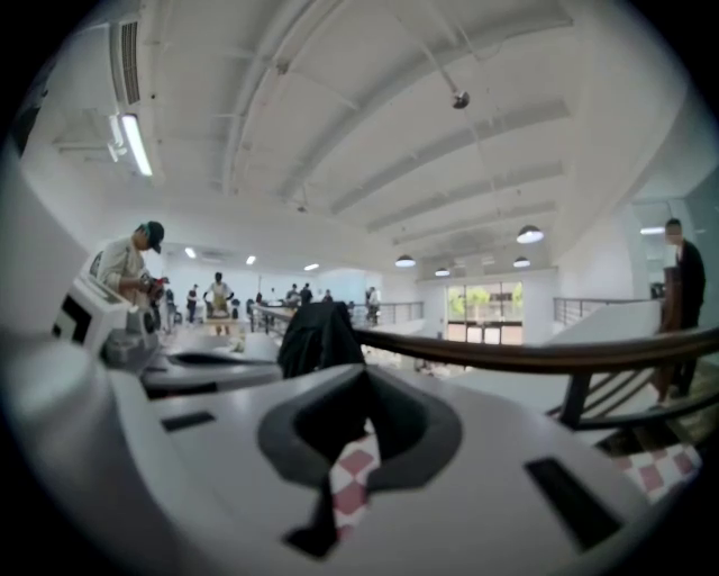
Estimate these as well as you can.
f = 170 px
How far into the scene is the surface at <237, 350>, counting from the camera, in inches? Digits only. 40.0
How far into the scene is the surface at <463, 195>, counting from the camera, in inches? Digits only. 119.0
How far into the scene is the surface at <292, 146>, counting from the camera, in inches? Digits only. 81.5
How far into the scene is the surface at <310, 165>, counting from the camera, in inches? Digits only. 95.4
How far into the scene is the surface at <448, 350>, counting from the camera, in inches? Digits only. 17.2
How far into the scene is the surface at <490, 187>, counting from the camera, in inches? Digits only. 102.8
